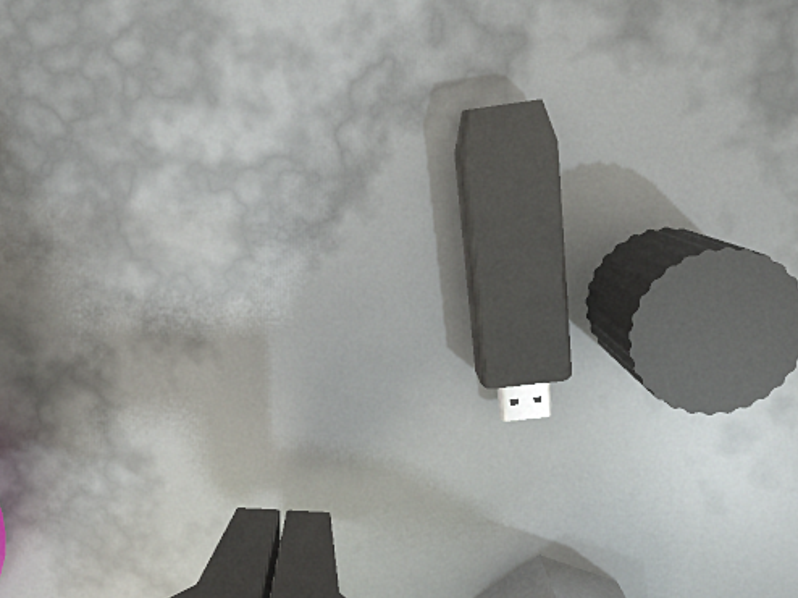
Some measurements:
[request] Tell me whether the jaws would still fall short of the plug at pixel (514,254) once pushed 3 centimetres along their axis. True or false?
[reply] false
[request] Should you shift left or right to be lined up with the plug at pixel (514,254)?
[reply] right
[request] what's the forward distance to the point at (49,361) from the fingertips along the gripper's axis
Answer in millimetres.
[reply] 19 millimetres
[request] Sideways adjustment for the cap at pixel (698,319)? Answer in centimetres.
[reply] right 5.6 centimetres
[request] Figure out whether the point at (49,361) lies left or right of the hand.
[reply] left
